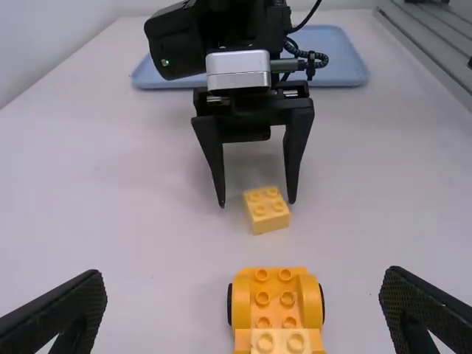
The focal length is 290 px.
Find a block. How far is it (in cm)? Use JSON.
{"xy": [266, 206], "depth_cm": 24.7}
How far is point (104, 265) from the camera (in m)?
0.230
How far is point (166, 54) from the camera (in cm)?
23.7
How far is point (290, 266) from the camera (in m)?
0.224
